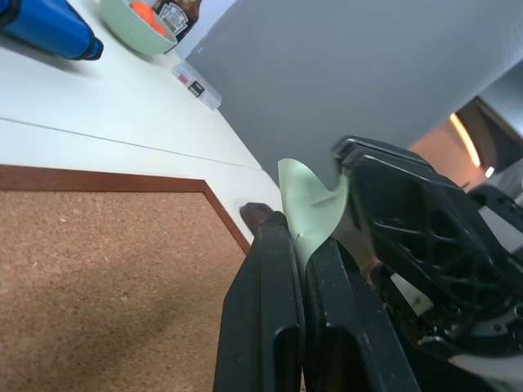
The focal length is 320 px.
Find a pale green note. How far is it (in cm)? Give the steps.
Location: (310, 200)
Edge pixels: (287, 219), (342, 213)
Apparent size = sqrt((342 - 287)^2 + (219 - 213)^2) = 55 px
Actual size ≈ 1.5 cm
Distance = focal length * actual size / apparent size = 320 * 1.5 / 55 = 8.7 cm
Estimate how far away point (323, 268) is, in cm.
6.7
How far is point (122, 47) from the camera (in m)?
0.48
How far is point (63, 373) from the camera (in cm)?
13.2
